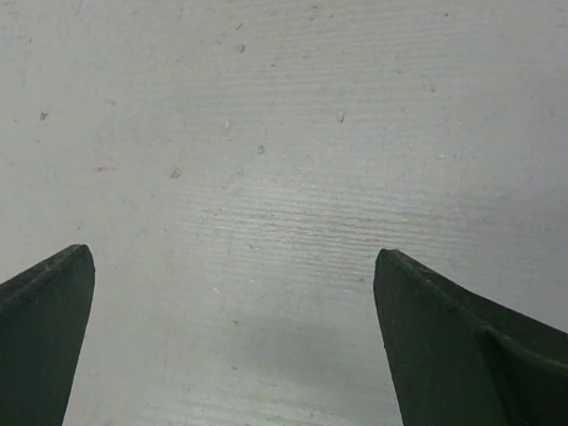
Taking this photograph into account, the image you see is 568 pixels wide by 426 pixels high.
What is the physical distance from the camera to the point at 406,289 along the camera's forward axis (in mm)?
124

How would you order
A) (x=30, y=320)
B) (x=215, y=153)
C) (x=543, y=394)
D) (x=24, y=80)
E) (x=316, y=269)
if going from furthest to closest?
(x=24, y=80)
(x=215, y=153)
(x=316, y=269)
(x=30, y=320)
(x=543, y=394)

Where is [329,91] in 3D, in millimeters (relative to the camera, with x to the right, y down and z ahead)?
(19, -53, 235)

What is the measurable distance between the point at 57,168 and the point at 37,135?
0.026 metres

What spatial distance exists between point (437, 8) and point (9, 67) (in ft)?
0.776

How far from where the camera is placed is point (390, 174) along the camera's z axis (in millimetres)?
220

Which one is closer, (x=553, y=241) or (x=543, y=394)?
(x=543, y=394)

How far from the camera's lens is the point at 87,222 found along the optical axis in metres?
0.261

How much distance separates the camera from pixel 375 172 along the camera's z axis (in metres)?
0.222

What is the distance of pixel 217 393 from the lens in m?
0.226

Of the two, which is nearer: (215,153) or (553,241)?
(553,241)

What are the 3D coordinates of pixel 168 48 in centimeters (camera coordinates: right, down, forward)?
(-5.9, -8.3, 26.6)

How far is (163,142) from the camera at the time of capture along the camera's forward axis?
25.6 cm

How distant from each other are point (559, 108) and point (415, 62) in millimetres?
57

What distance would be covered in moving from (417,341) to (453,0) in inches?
6.47

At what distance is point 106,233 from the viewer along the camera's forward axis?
0.842 ft

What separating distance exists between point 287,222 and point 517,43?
0.116 m

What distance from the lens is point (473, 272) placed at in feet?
0.671

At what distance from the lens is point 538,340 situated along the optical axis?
0.288ft

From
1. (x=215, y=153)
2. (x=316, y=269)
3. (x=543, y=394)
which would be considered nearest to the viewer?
(x=543, y=394)

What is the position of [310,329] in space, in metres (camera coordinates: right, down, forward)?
(0.010, 0.046, 0.219)

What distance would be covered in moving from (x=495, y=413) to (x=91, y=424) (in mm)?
208

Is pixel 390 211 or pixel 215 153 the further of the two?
pixel 215 153
